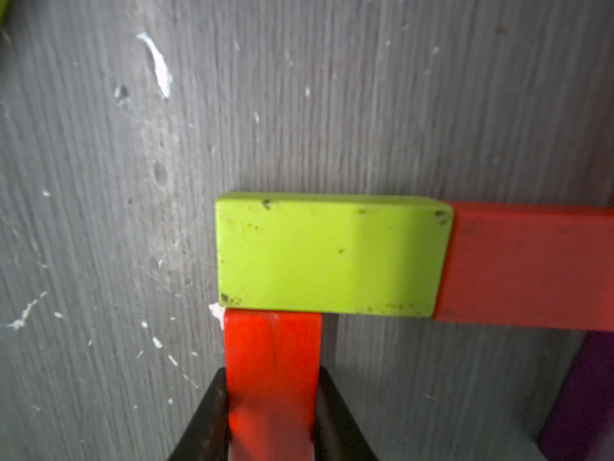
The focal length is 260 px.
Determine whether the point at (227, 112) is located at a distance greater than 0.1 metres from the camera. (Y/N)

N

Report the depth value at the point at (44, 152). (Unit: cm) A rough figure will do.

Approx. 7 centimetres

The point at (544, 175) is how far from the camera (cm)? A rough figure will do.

Approx. 8 centimetres

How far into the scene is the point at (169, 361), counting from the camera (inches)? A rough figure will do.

Approx. 4 inches

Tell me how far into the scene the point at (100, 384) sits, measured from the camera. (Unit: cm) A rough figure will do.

Approx. 9 centimetres

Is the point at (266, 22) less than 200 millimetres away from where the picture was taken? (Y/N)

Y

